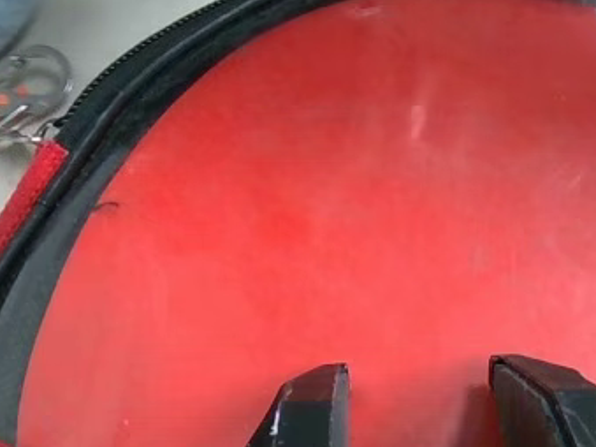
* **viewer distance to point (591, 90) (inches):** 5.4
* **lens-to-point (276, 381) distance (inches):** 4.1
* **point (276, 381) to point (442, 435) straight line (inches):** 1.0
* **range to point (442, 435) (inches):** 3.9
* **point-to-point distance point (440, 60)–point (521, 215) (inches):** 1.5
* **point (521, 215) camera depth (inches):** 4.8
* **point (350, 189) distance from point (591, 90) (inches):** 2.2
